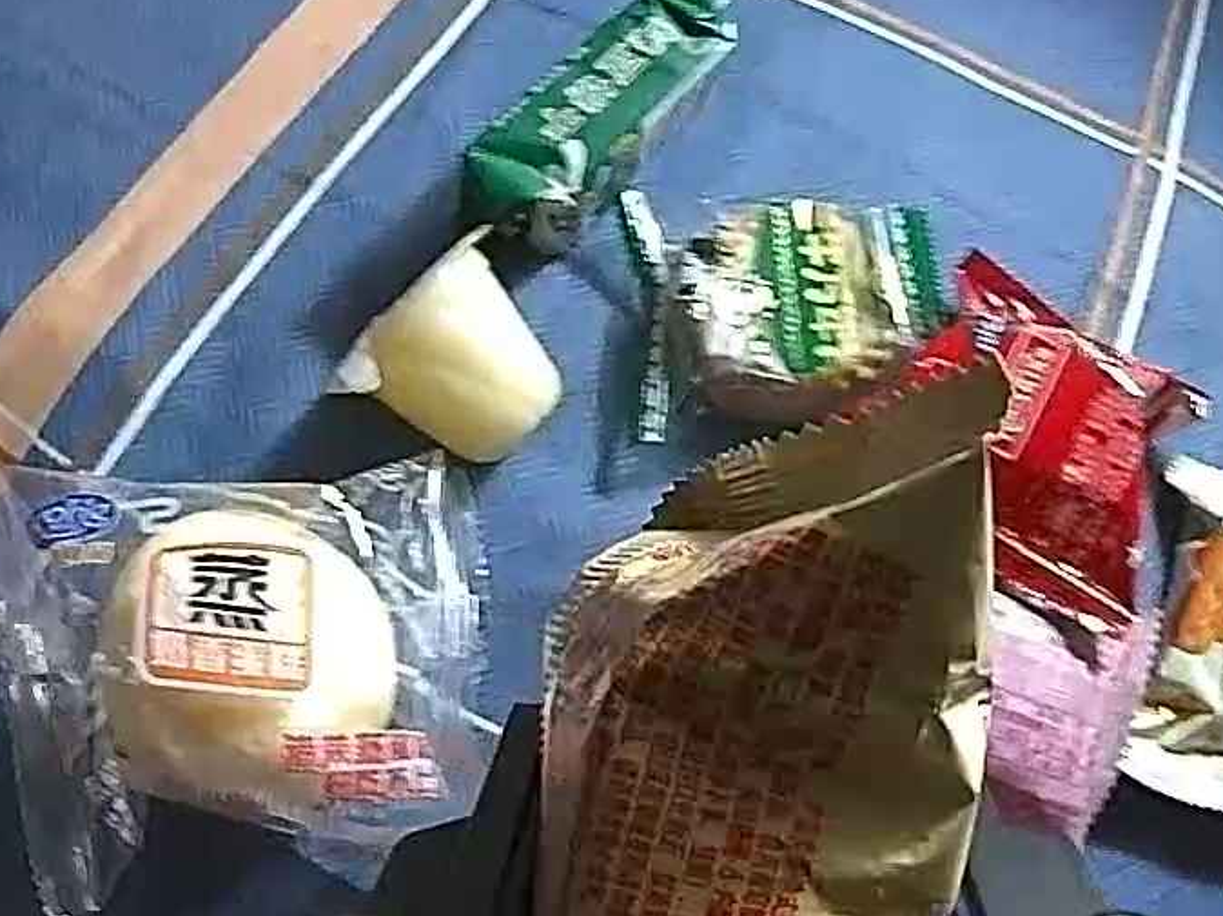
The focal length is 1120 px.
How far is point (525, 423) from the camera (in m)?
0.230
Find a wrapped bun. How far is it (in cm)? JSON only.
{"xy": [244, 657], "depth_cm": 16.9}
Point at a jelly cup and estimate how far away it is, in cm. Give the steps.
Location: (465, 358)
Edges: (397, 295), (530, 434)
Apparent size = sqrt((530 - 397)^2 + (434 - 295)^2) = 192 px
Real size: about 4.0 cm
Depth = focal length * real size / apparent size = 1120 * 4.0 / 192 = 23.3 cm
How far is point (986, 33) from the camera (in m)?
0.321
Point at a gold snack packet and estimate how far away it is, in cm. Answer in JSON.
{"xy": [764, 804], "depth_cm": 8.2}
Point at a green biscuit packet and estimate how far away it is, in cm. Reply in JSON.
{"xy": [597, 102], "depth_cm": 23.4}
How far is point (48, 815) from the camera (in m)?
0.160
